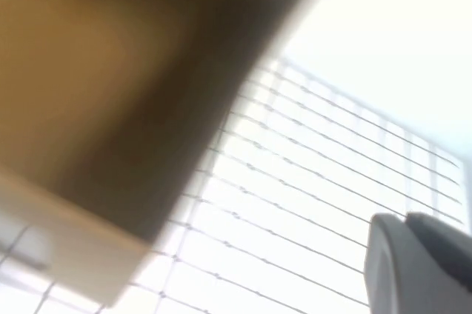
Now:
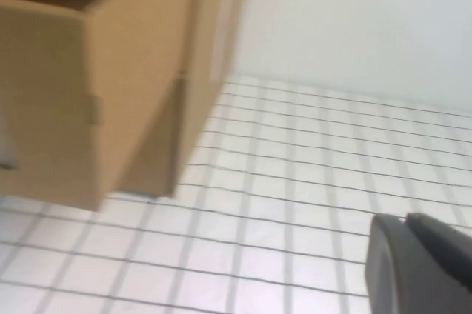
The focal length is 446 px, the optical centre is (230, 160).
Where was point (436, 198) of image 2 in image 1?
hidden
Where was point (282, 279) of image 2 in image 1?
out of view
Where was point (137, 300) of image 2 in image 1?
out of view
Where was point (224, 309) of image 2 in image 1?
out of view
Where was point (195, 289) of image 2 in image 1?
out of view
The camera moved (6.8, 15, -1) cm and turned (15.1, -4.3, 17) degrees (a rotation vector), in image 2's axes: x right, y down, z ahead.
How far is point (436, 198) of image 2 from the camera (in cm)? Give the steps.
Match in image 1: hidden, so can't triangulate
Depth ≈ 53.0 cm
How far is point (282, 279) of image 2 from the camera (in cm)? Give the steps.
Match in image 1: out of view, so can't triangulate
Depth ≈ 39.7 cm
